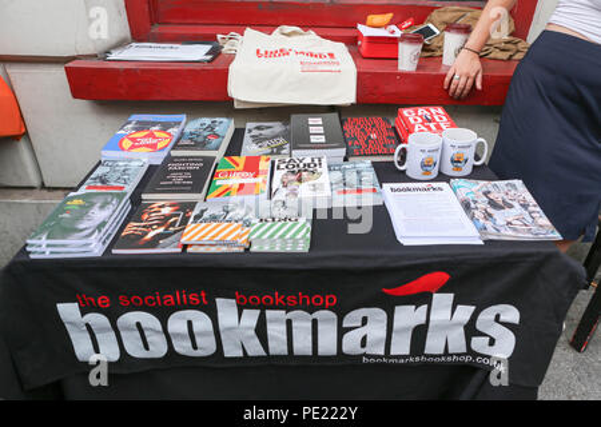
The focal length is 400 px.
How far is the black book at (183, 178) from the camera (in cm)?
108.8
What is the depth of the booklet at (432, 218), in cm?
97.6
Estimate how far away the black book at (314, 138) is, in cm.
126.2
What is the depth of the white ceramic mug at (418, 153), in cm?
112.3
